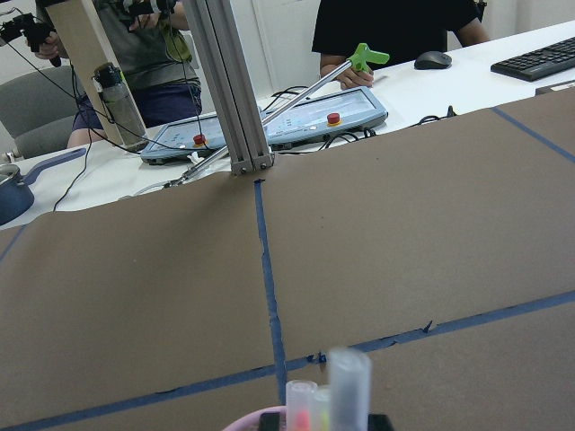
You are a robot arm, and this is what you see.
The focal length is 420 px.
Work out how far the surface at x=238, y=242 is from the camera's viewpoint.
52.4 cm.

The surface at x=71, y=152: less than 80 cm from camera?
No.

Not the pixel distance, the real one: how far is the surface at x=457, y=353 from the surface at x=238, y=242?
28.6 cm.

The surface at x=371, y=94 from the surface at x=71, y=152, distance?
91.1 cm.

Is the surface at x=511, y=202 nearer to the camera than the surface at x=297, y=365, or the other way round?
The surface at x=297, y=365.

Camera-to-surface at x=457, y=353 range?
33.2 cm.

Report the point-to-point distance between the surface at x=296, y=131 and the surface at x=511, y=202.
58.0 cm.

